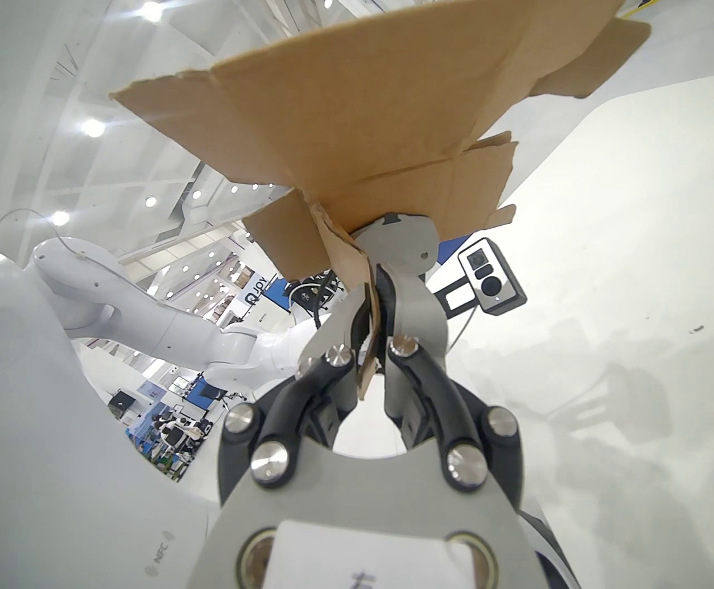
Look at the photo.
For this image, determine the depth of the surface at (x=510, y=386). The depth is 0.332 m.
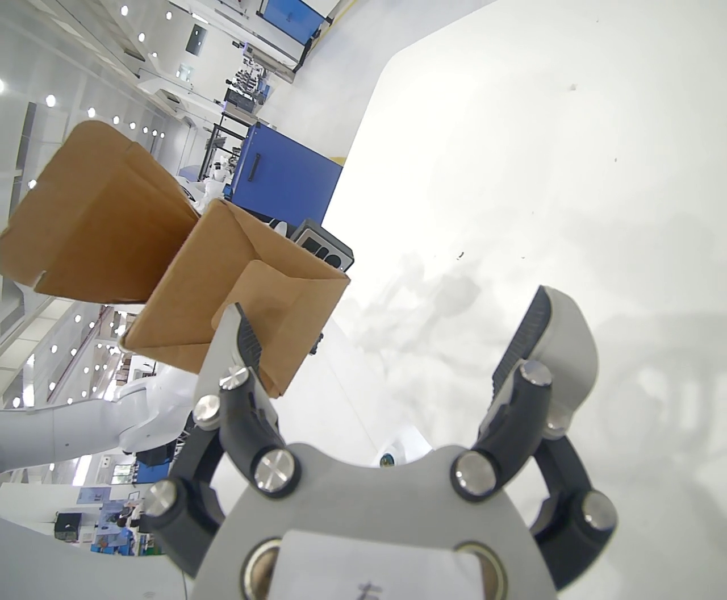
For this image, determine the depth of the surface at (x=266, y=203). The depth is 1.424 m.
